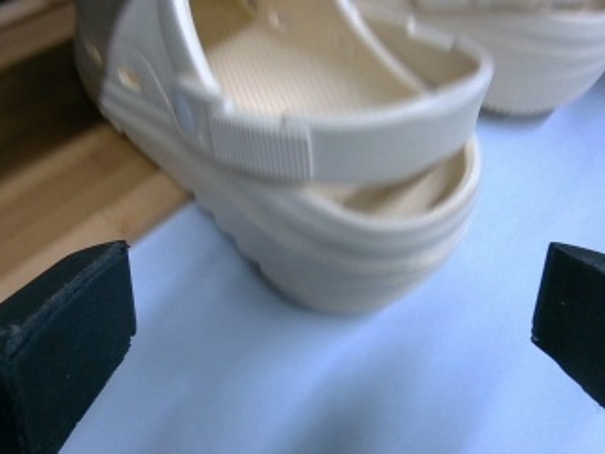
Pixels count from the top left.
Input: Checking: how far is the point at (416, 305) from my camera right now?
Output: Roughly 17.8 cm.
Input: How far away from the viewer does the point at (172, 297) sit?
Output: Roughly 17.5 cm.
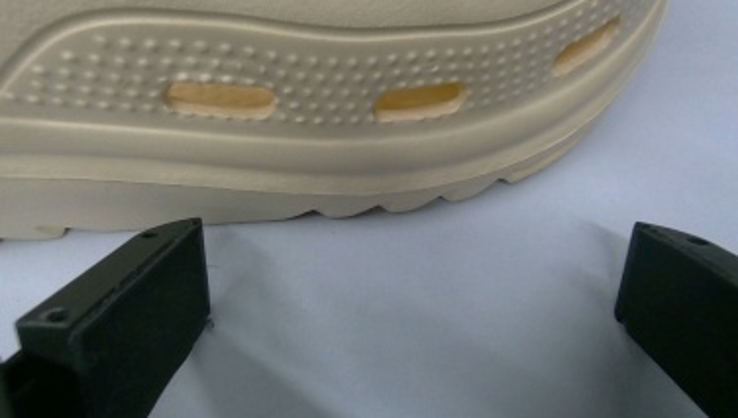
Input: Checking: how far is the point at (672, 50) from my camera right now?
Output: Roughly 16.1 cm.
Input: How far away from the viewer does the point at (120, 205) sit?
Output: Roughly 11.5 cm.
